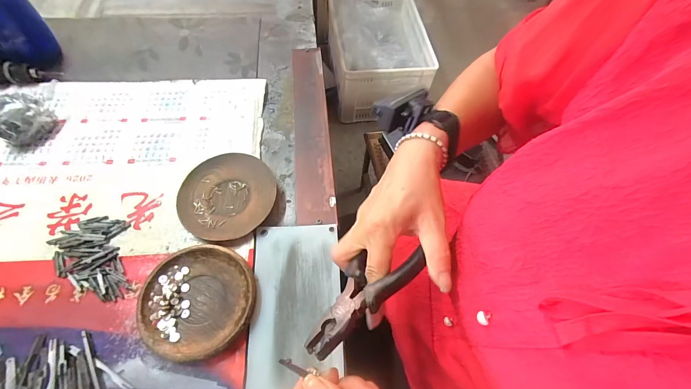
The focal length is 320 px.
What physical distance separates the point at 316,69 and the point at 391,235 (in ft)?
1.130

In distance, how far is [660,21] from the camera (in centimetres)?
16.8

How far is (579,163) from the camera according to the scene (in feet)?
0.641

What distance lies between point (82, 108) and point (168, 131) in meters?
0.140

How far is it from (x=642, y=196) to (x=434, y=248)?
137mm

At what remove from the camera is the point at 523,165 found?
0.228 meters

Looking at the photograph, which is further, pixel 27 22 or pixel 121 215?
pixel 27 22

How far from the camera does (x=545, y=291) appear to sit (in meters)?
0.200

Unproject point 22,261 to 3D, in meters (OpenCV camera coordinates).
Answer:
(-0.359, 0.074, 0.351)

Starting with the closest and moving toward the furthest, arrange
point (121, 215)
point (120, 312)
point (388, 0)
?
point (120, 312) < point (121, 215) < point (388, 0)

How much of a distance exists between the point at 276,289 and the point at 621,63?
1.085 ft

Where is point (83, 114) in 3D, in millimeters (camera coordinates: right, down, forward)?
(-374, -115, 453)

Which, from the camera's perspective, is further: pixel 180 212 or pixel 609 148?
pixel 180 212

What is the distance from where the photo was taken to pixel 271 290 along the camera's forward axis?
1.098 ft

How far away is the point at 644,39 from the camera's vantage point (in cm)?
17.5

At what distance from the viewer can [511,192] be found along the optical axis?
0.756ft

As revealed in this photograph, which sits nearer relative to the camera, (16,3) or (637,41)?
(637,41)

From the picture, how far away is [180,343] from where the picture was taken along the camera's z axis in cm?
30.7

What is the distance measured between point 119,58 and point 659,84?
0.641 m

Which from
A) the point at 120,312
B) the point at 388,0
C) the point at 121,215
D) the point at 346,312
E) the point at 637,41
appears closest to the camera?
the point at 637,41

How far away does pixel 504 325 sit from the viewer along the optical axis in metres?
0.219

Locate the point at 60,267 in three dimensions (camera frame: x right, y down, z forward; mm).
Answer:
(-313, 80, 348)

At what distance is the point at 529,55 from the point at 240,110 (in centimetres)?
36.5
